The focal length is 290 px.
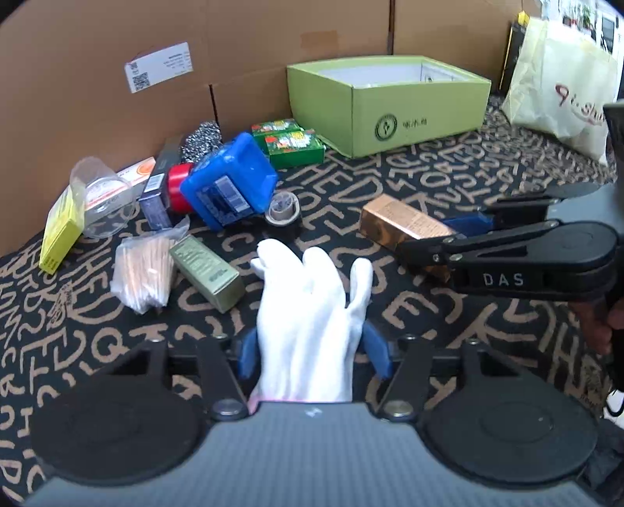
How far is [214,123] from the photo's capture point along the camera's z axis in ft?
1.012

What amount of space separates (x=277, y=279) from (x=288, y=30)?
1.161 feet

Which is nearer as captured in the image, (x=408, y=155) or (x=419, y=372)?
(x=419, y=372)

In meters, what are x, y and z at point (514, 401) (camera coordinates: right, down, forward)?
(0.050, 0.037, 0.052)

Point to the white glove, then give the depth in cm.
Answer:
[308,304], 14.6 cm

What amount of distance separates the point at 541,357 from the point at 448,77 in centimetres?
46.8

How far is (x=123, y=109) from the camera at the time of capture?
0.257 m

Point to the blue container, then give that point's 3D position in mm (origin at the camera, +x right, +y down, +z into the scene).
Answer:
[230, 183], at (-58, -50, 197)

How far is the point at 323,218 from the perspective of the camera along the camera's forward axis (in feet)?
0.793

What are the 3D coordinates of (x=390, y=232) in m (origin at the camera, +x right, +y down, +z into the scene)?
(0.055, -0.015, 0.201)

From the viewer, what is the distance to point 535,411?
0.046 m

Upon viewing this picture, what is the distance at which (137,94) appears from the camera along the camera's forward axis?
0.256 m

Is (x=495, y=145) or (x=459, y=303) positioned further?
(x=495, y=145)

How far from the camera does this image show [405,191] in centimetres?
26.9

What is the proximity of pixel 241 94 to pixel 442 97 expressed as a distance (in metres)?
0.265

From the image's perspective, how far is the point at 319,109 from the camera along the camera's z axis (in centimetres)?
32.7

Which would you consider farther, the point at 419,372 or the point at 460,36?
the point at 460,36

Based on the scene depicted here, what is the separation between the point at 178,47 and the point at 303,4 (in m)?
0.182

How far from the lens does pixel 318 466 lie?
0.044 meters
